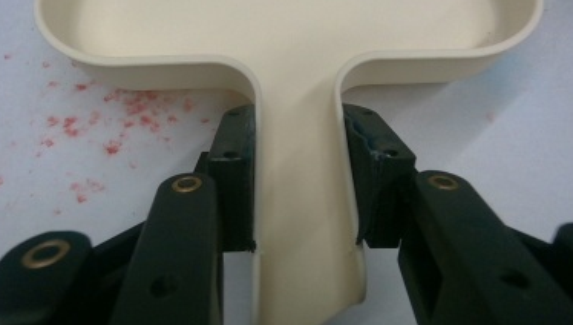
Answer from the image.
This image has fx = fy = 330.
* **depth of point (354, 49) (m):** 0.118
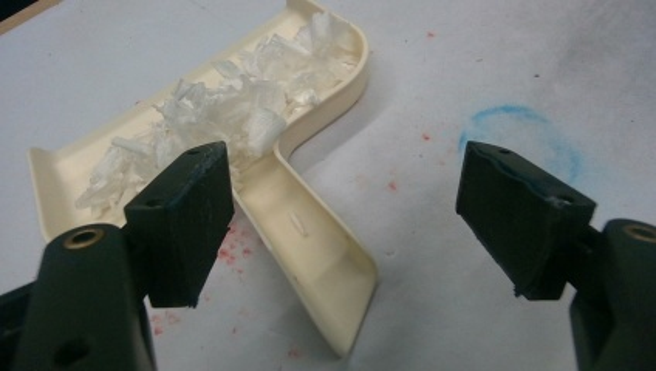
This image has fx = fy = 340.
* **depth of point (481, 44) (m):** 0.174
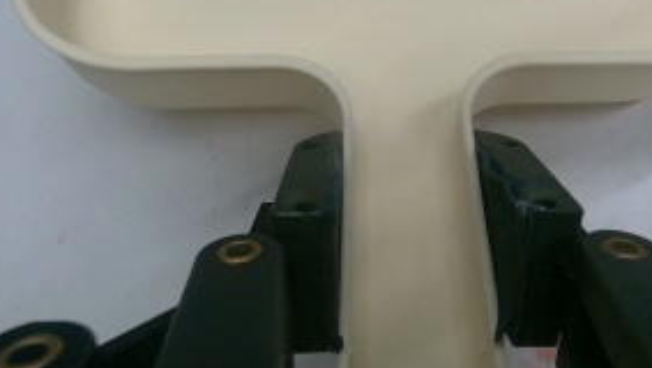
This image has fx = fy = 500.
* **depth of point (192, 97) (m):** 0.110
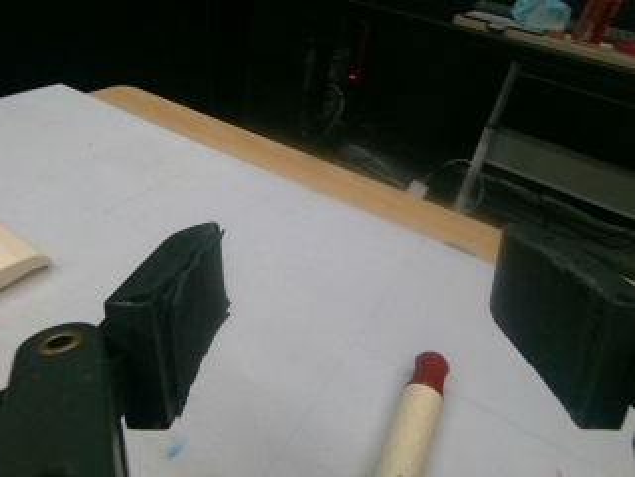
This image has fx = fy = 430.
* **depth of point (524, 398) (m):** 0.271
